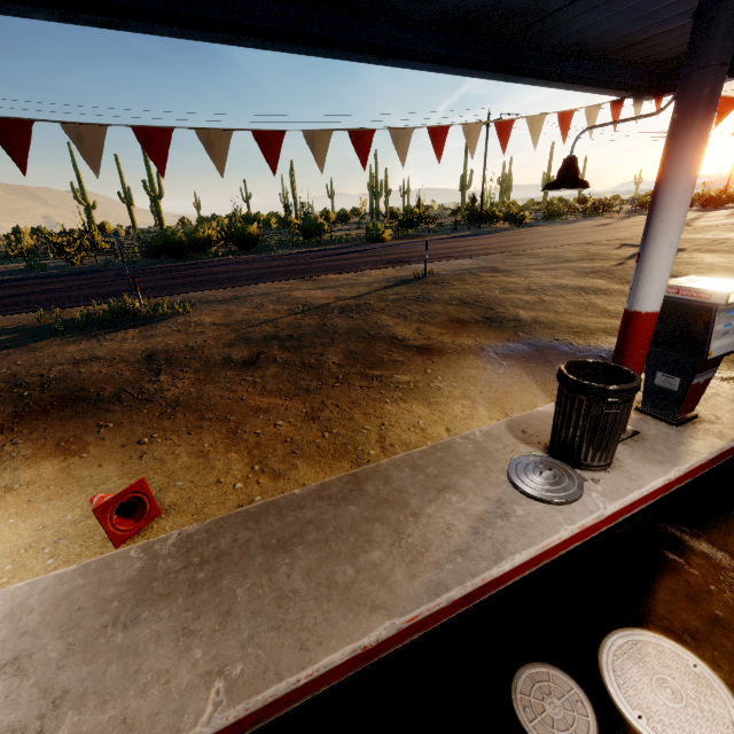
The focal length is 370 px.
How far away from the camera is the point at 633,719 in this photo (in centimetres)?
196

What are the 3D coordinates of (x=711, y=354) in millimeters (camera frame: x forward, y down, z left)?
(3670, -120, -3446)

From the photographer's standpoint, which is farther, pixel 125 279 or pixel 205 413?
pixel 125 279

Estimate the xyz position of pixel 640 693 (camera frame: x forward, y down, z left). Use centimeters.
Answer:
(206, 183, -154)

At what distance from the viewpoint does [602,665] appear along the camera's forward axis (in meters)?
2.19

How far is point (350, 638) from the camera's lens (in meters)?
2.19

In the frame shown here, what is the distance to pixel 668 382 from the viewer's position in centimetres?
407

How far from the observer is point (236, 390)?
18.2ft

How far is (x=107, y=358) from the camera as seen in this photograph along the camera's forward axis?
6.70m

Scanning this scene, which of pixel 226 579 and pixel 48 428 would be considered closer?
pixel 226 579

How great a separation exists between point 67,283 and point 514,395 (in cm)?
1629

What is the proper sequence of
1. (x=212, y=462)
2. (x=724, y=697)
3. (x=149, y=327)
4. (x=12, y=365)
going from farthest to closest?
1. (x=149, y=327)
2. (x=12, y=365)
3. (x=212, y=462)
4. (x=724, y=697)

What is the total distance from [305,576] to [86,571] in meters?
1.61

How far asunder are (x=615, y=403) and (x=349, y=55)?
4.24m

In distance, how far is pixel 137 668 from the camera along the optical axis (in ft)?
6.85

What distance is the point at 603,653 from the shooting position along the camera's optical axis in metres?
2.25

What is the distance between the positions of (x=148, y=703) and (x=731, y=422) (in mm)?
5813

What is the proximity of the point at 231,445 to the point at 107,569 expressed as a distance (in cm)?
174

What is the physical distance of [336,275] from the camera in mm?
13109

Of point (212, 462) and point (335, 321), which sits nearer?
point (212, 462)

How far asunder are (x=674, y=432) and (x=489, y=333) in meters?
3.89

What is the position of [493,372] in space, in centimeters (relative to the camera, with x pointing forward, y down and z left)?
(596, 8, -206)

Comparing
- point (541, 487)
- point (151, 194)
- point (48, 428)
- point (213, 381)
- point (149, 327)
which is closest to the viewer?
point (541, 487)
